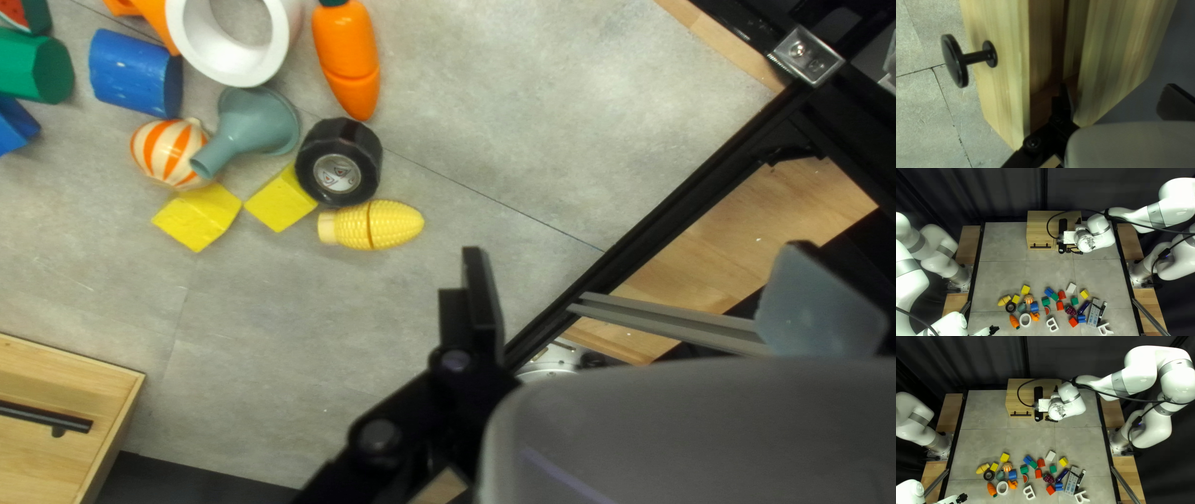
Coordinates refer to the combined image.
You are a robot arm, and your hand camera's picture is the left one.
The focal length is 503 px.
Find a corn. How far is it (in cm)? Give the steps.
Location: (373, 225)
Endpoints: (320, 239), (421, 214)
Span in pixels = √((421 - 320)² + (239 - 214)²) = 104 px
Real span ≈ 8.0 cm
Distance = focal length × real span / span in pixels = 503 × 8.0 / 104 = 38.7 cm
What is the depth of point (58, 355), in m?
0.54
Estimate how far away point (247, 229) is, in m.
0.42
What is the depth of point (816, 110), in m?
0.30
